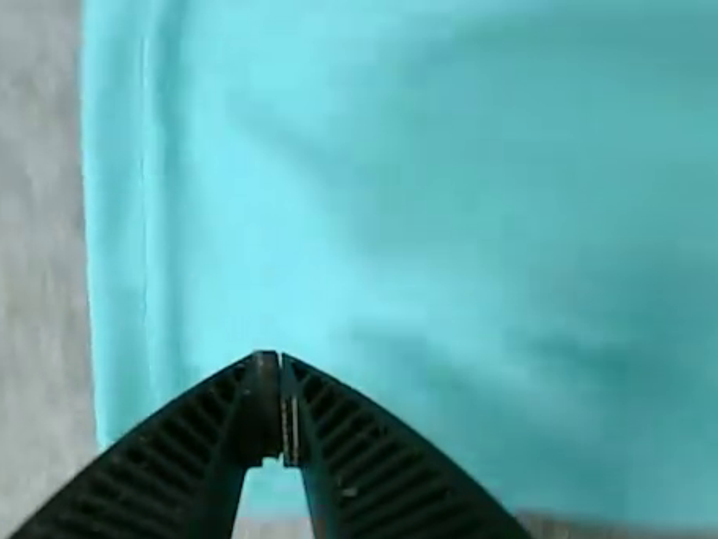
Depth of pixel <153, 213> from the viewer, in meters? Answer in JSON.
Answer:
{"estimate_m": 0.160}
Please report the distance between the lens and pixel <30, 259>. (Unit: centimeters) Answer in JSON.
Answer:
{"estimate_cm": 16.1}
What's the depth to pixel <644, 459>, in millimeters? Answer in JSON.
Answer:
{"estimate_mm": 191}
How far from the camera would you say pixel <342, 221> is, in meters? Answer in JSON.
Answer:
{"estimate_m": 0.166}
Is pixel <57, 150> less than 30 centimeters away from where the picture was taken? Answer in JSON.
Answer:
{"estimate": true}
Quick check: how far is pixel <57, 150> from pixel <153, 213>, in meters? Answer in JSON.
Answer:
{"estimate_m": 0.025}
